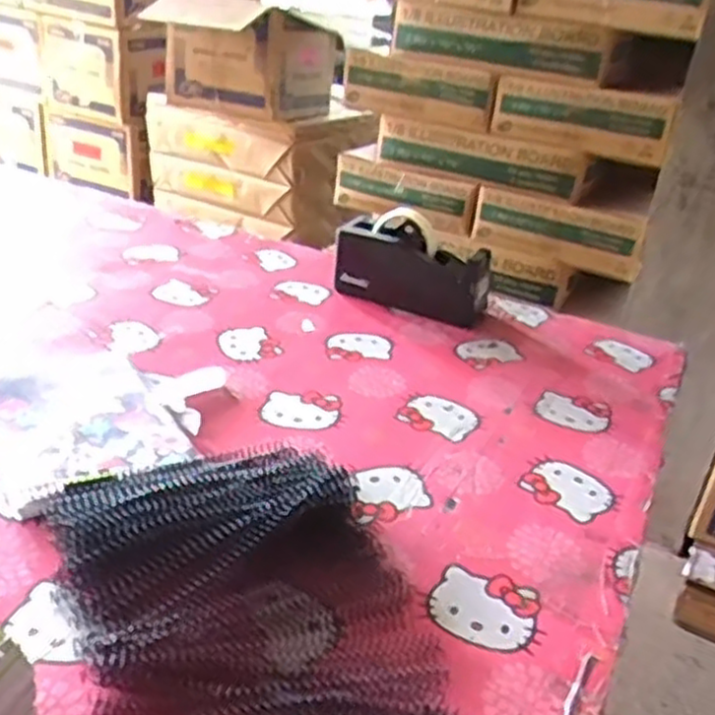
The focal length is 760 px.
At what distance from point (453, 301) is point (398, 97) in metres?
1.061

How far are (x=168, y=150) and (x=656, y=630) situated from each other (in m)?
1.943

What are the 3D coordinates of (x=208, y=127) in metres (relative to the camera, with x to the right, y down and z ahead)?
(-0.450, -0.693, 2.305)

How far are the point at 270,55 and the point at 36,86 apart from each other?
96.5 cm

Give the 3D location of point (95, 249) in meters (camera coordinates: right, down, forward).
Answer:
(-0.399, -0.164, 1.162)

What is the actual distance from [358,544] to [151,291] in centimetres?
52.9

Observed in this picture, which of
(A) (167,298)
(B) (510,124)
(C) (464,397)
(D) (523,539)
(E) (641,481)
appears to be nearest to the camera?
(D) (523,539)

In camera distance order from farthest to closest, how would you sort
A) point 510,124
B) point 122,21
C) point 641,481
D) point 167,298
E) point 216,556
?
point 122,21
point 510,124
point 167,298
point 641,481
point 216,556

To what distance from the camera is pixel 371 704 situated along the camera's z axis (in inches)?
18.40

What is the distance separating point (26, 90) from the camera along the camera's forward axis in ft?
8.404

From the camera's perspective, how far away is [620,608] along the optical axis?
1.899 ft

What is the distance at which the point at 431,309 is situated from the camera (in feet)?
3.373

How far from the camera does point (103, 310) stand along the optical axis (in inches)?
36.66

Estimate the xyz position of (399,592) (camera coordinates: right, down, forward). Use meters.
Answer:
(0.031, 0.174, 0.567)

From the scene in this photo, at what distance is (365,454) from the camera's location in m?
0.718

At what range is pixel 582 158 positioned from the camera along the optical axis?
1.839 meters

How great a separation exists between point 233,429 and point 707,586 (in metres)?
1.340

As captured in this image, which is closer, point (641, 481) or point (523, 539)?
point (523, 539)

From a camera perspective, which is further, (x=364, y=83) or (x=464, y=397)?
(x=364, y=83)

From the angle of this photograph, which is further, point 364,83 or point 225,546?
point 364,83

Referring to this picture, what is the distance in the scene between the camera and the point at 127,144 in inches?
99.08

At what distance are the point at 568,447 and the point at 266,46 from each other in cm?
162.3

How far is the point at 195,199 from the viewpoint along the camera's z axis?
97.16 inches
